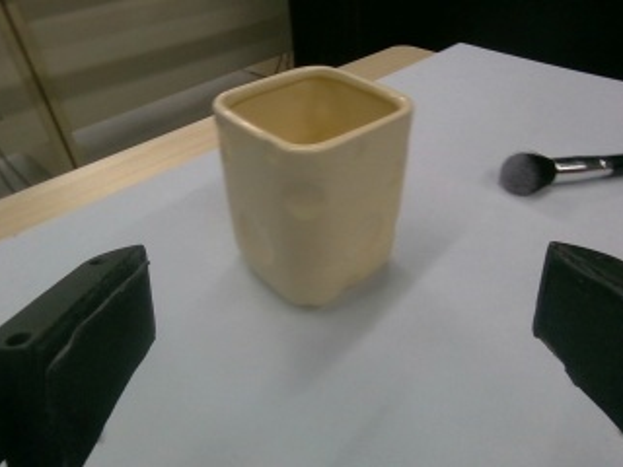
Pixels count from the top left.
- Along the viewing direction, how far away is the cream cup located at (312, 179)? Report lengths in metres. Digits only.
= 0.183
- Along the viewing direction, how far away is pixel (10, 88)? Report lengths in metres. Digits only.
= 1.132
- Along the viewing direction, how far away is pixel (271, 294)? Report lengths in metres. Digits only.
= 0.257
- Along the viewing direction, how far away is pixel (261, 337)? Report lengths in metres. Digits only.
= 0.234
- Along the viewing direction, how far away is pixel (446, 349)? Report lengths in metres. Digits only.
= 0.227
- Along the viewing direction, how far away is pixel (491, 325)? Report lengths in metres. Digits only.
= 0.239
